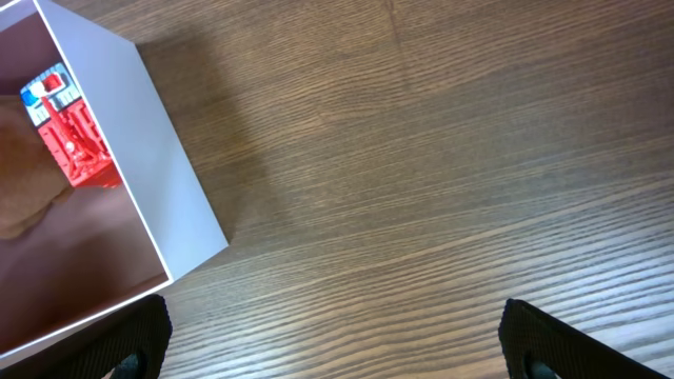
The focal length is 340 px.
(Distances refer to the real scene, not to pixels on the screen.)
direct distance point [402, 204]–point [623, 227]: 17.6 centimetres
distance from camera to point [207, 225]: 27.6 centimetres
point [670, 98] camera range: 25.9 centimetres
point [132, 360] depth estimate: 8.0 centimetres
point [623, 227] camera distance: 27.0 centimetres
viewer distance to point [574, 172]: 26.9 centimetres
